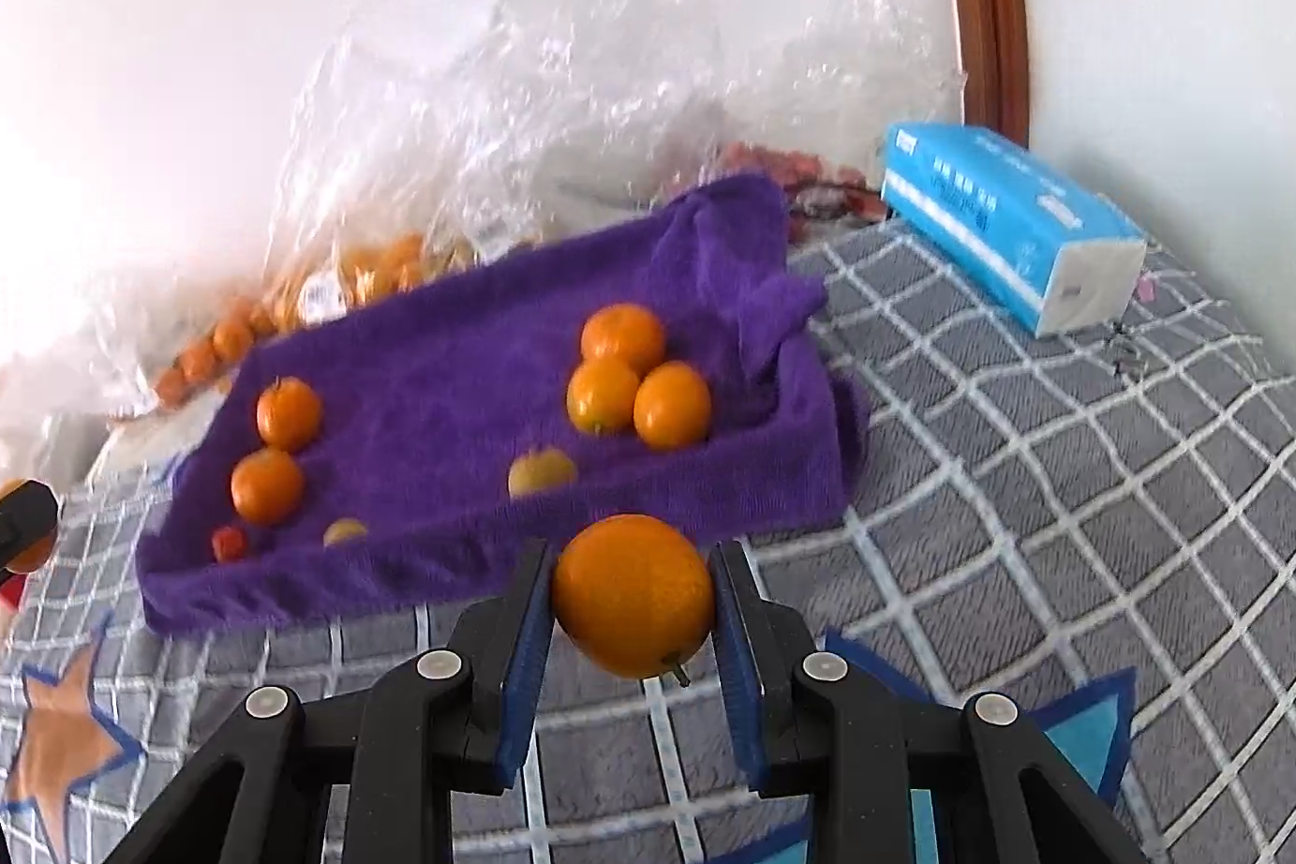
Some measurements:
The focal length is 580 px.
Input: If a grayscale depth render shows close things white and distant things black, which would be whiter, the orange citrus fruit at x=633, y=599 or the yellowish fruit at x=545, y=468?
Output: the orange citrus fruit
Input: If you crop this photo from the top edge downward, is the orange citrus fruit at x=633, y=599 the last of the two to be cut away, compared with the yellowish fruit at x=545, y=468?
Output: yes
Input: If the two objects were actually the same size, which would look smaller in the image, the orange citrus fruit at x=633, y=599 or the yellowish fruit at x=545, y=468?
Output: the yellowish fruit
